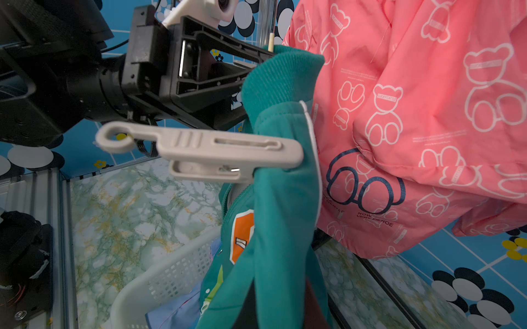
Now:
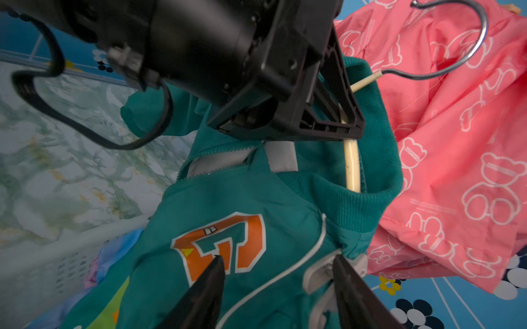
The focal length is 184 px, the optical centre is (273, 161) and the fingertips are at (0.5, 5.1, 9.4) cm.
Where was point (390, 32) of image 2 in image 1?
[320, 10]
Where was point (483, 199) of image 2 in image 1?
[486, 104]
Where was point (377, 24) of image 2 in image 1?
[311, 11]
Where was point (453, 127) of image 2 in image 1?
[422, 47]
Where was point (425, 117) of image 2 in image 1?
[389, 55]
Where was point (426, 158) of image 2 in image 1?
[406, 93]
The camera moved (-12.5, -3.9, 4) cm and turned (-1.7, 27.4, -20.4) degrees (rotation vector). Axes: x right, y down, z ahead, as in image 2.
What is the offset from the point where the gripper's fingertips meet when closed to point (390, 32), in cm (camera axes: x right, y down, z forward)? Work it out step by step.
Match in image 1: (320, 10)
Lens distortion: small
Without the rotation = (320, 10) rotated by (1.7, -27.4, 20.4) degrees = (281, 21)
Parallax in x = 281 - 390 = -109 px
Pixels from centre = 281 - 273 = 8 px
Depth = (focal length × move right - pixels from centre × move ahead) / parallax = (184 × (-12.5) - 8 × 4) / (-109) = (-2300 - 32) / (-109) = -2332 / (-109) = 21.4 cm
Right of the camera ≈ 13.5 cm
Down from the camera ≈ -14.0 cm
Offset = (right, down, depth) - fingertips = (13.5, -14.0, 21.4) - (0.5, 5.1, 9.4) = (13.0, -19.1, 12.0) cm
Is that point where the fingertips would close? no
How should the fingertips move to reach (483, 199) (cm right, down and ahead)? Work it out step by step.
Match in image 1: (486, 104)
Lens distortion: small
Without the rotation = (486, 104) rotated by (1.7, -27.4, 20.4) degrees = (352, 158)
Parallax in x = 352 - 483 = -131 px
Pixels from centre = 352 - 273 = 79 px
Depth = (focal length × move right - pixels from centre × move ahead) / parallax = (184 × (-12.5) - 79 × 4) / (-131) = (-2300 - 316) / (-131) = -2616 / (-131) = 20.0 cm
Right of the camera = (x - centre x) × depth / focal length = (483 - 273) × 20.0 / 184 = 22.8 cm
Down from the camera = (y - centre y) × depth / focal length = (199 - 161) × 20.0 / 184 = 4.1 cm
Offset = (right, down, depth) - fingertips = (22.8, 4.1, 20.0) - (0.5, 5.1, 9.4) = (22.3, -1.0, 10.6) cm
Is that point where the fingertips would close? no
